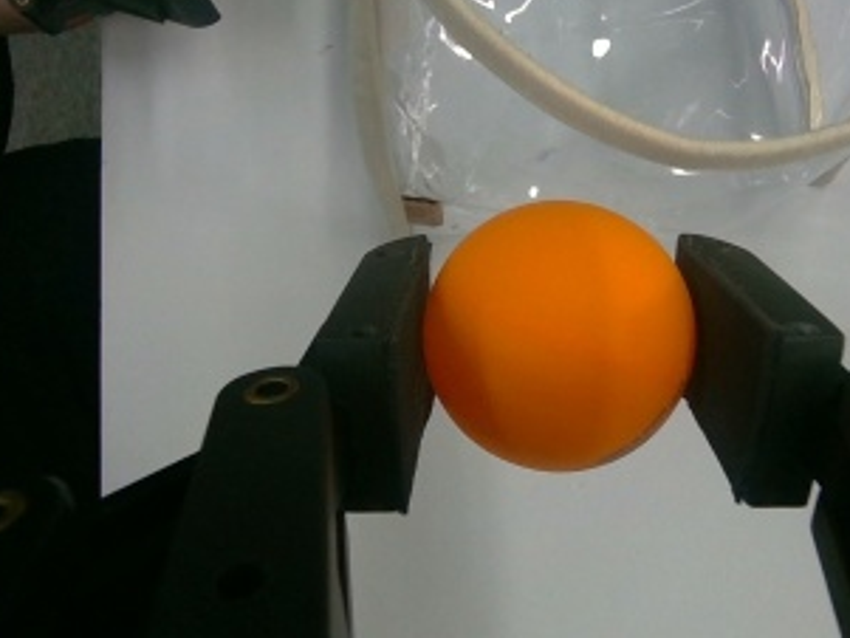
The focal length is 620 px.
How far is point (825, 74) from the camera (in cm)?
33.5
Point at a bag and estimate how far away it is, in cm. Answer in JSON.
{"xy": [622, 83], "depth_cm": 34.2}
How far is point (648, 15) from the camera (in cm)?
34.7
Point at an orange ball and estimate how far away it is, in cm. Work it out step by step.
Position in the image: (557, 317)
Opposite edges: (464, 241), (654, 431)
Size in the image = √((654 − 464)² + (431 − 241)²) = 269 px
Real size ≈ 4.2 cm
Depth = focal length × real size / size in the image = 620 × 4.2 / 269 = 9.7 cm
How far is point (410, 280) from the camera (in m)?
0.094
